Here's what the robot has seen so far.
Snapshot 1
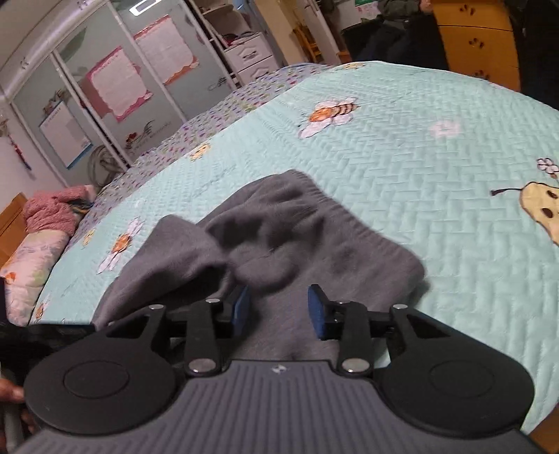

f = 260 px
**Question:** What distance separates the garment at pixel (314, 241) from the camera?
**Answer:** 209 mm

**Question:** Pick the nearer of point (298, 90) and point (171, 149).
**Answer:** point (298, 90)

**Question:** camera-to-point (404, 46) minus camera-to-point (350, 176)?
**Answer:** 552 mm

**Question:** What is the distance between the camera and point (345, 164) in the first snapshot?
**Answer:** 340 mm

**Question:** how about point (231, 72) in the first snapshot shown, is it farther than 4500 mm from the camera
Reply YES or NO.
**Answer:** NO

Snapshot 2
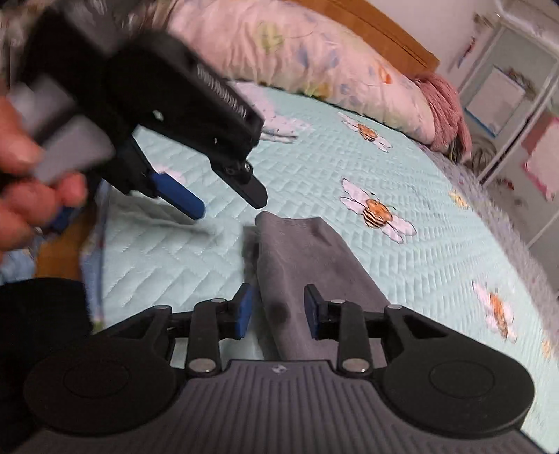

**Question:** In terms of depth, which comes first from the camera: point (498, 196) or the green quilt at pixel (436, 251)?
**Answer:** the green quilt at pixel (436, 251)

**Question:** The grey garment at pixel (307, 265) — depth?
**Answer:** 206 mm

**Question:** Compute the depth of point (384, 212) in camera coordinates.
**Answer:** 399 mm

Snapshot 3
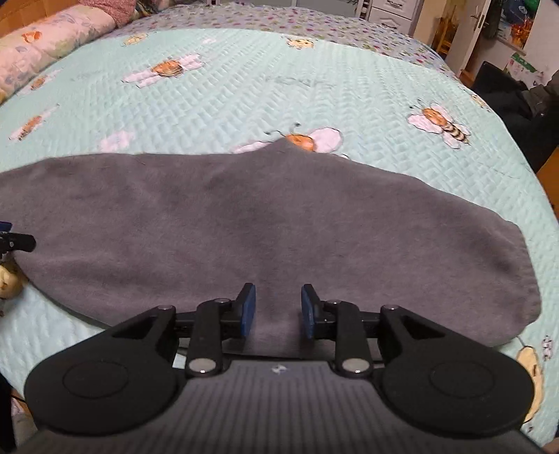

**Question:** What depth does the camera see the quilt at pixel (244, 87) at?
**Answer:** 390 mm

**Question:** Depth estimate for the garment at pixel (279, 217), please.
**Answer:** 203 mm

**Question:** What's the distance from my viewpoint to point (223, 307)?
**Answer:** 95 mm

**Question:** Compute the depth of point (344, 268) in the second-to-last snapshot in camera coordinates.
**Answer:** 215 mm

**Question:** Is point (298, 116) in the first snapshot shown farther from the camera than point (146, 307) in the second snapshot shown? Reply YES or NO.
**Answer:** YES

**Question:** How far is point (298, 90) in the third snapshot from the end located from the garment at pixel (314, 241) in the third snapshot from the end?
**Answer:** 711 mm

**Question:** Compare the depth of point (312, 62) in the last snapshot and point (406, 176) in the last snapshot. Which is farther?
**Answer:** point (312, 62) in the last snapshot

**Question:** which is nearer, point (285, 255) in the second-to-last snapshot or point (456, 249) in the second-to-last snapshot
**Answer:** point (285, 255) in the second-to-last snapshot

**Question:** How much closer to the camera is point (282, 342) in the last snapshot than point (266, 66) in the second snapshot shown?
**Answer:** 393 mm

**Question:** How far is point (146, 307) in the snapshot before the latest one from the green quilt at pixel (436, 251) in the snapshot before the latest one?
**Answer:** 431 mm

